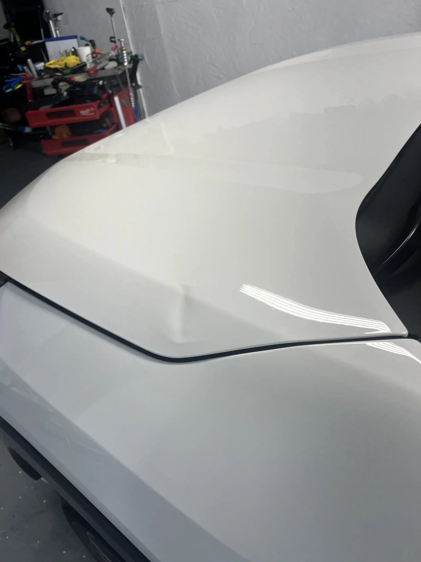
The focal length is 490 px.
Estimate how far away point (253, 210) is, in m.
1.067
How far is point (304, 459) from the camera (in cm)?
93.3
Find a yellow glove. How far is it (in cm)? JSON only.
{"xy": [63, 62], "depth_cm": 273.3}
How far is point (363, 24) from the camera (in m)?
2.175
